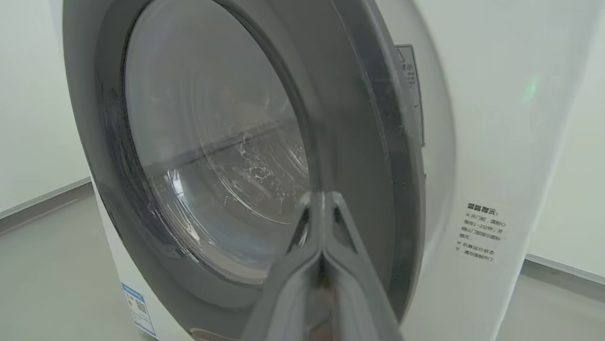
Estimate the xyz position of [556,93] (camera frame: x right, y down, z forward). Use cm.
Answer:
(15.0, -4.5, 19.7)

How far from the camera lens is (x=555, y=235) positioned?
74.9 centimetres

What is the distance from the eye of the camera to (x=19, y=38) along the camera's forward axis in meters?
0.81

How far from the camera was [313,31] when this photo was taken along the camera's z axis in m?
0.15

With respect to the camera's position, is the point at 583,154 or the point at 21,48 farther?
the point at 21,48

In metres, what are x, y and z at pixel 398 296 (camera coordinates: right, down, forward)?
(0.052, 0.069, 0.187)

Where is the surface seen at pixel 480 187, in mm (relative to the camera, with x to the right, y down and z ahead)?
(125, 12, 238)

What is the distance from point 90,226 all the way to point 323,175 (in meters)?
1.03

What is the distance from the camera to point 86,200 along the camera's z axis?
112.4 centimetres

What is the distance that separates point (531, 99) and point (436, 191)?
0.09 metres

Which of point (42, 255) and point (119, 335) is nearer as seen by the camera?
point (119, 335)

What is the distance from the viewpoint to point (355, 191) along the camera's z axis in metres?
0.17

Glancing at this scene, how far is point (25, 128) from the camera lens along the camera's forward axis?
0.88m

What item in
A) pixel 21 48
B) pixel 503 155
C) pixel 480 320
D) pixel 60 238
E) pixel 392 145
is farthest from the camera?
pixel 60 238

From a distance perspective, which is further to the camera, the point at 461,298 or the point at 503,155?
the point at 461,298

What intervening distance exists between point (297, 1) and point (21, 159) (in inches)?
41.33

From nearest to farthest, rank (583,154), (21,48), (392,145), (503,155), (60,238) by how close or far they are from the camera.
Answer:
(392,145) → (503,155) → (583,154) → (21,48) → (60,238)

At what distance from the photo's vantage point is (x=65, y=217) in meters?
1.03

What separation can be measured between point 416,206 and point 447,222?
113 mm

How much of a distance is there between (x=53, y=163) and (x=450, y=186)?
1097mm

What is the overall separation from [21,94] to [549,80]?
108.4 centimetres

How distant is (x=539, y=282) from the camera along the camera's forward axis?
2.713ft

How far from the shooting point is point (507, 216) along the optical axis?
9.27 inches
